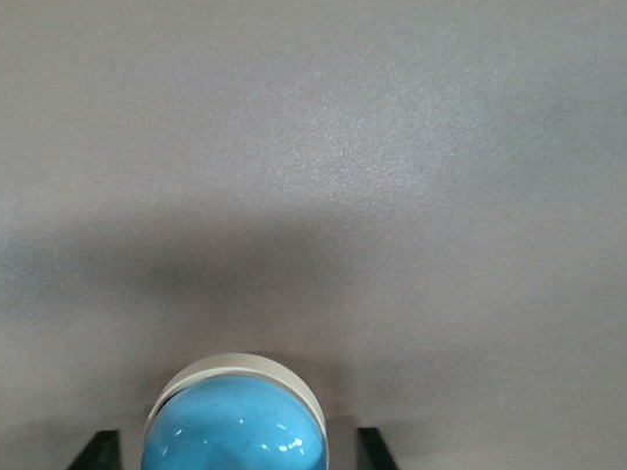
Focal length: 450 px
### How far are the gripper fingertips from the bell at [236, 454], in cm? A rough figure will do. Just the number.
4

